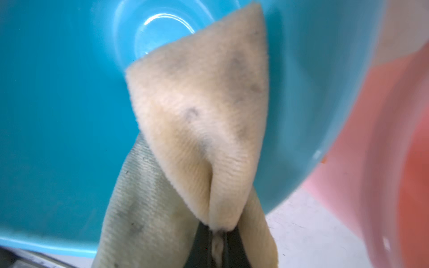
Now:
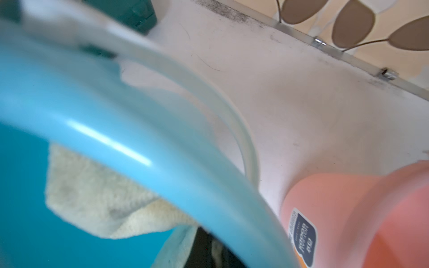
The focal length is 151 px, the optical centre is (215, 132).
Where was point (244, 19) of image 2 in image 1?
out of view
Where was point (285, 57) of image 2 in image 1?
out of view
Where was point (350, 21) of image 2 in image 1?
out of view
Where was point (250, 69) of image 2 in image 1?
out of view
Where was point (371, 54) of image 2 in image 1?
out of view
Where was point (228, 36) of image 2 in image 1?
out of view
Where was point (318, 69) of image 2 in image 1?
out of view
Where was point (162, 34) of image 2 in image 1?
out of view
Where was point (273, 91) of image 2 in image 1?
out of view
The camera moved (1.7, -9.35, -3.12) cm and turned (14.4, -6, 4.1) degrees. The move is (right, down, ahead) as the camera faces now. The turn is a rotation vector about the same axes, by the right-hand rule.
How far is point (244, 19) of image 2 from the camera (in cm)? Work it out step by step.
Same point in image 1: out of view, so can't triangulate
Depth by eye ~ 35.2 cm
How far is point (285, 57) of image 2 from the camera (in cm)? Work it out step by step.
Same point in image 1: out of view, so can't triangulate
Depth by eye ~ 33.8 cm
